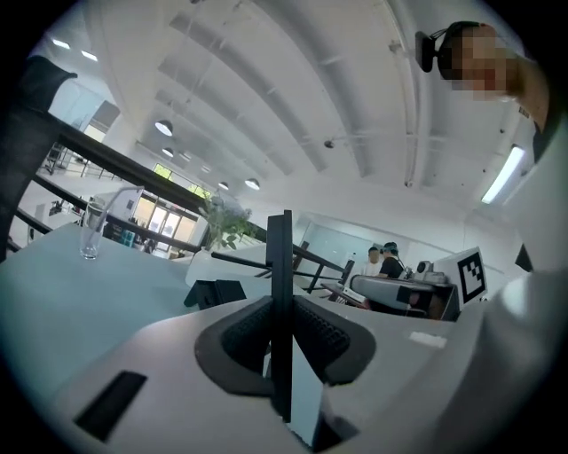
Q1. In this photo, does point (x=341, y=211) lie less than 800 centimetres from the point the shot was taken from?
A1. yes

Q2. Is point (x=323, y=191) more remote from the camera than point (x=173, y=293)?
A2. yes

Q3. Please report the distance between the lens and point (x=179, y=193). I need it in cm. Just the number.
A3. 47

